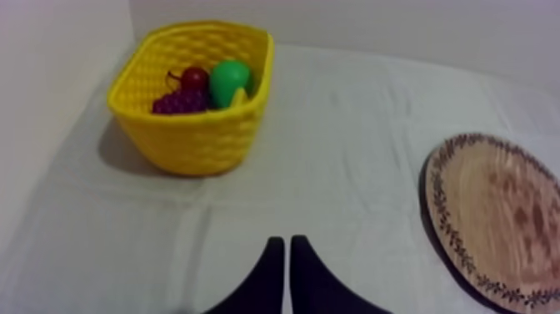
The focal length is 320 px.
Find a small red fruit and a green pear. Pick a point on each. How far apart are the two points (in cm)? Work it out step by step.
Small red fruit: at (194, 78), depth ≈ 44.3 cm
Green pear: at (229, 82), depth ≈ 41.9 cm
Difference across the image ≈ 5.7 cm
Depth difference = 44.3 - 41.9 = 2.4 cm
Total distance = sqrt(difference across the image^2 + depth difference^2) = sqrt(5.7^2 + 2.4^2) = 6.2 cm
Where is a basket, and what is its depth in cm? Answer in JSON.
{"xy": [196, 138], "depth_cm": 32.0}
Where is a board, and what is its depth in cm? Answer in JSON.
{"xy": [500, 218], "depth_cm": 35.0}
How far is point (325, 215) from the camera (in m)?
0.364
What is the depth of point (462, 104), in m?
0.506
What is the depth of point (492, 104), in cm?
51.4
